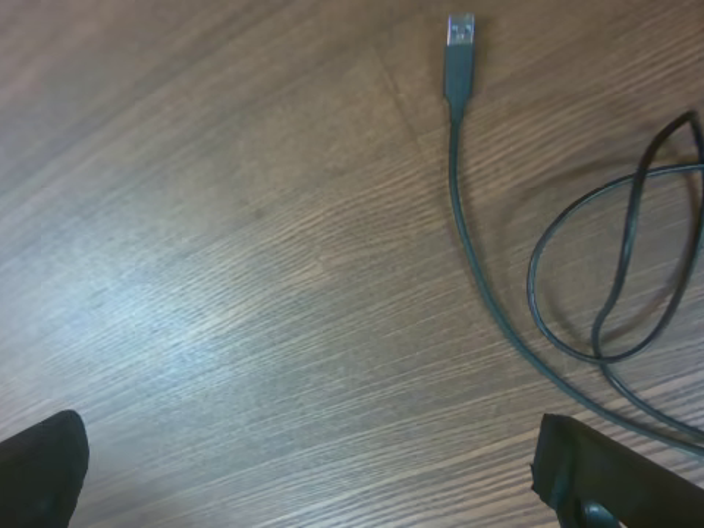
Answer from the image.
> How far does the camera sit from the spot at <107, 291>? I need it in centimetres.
30.2cm
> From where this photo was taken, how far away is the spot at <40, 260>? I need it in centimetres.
31.2cm
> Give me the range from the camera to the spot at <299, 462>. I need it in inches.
11.2in
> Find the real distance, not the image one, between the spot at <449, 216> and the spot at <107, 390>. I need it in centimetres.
24.8cm
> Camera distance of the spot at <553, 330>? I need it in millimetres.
253mm
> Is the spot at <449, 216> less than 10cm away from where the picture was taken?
no
